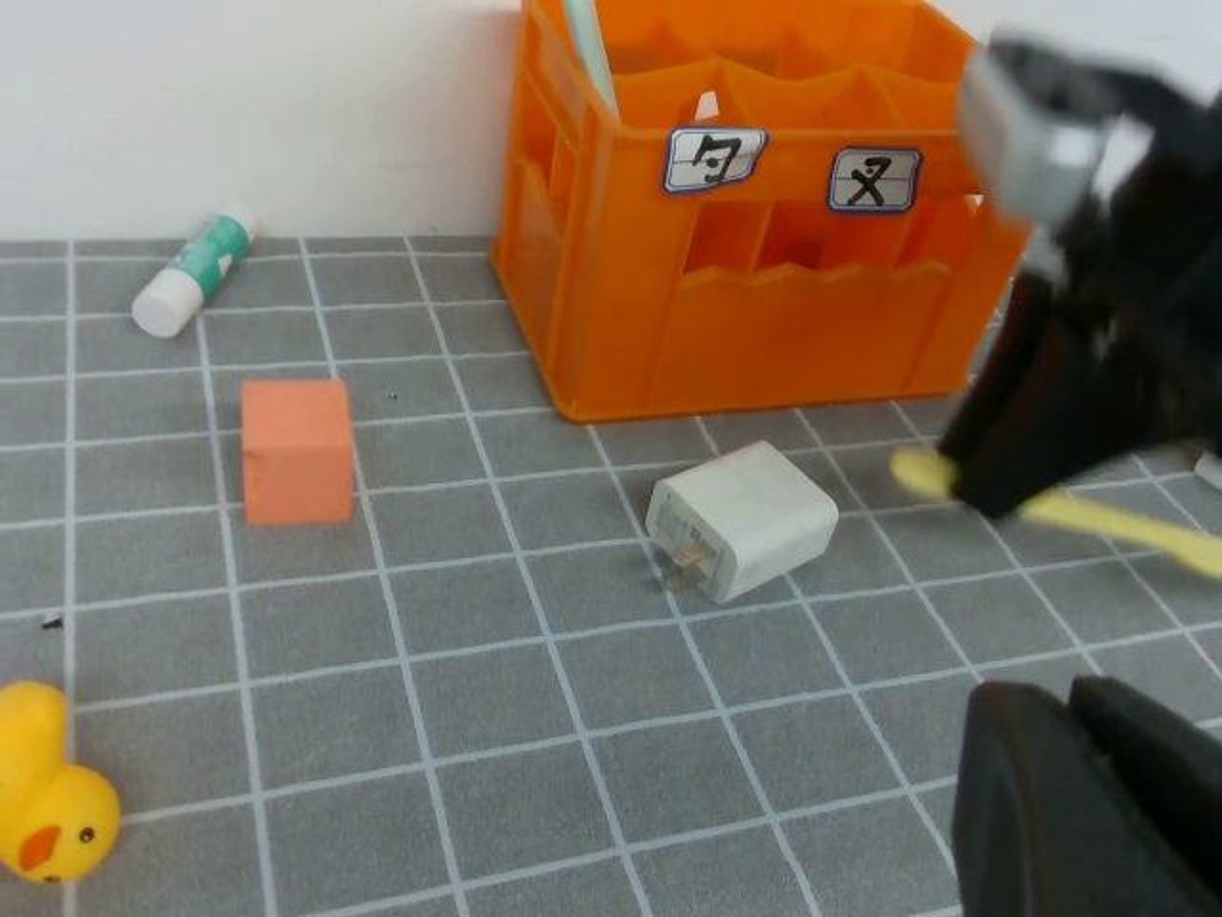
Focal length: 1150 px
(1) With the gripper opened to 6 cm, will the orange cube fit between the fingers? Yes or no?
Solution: Yes
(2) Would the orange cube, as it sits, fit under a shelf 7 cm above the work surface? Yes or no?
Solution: Yes
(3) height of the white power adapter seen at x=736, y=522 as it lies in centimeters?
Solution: 3.1 cm
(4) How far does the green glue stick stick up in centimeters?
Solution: 2.0 cm
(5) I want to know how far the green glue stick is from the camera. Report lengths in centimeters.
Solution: 48.5 cm
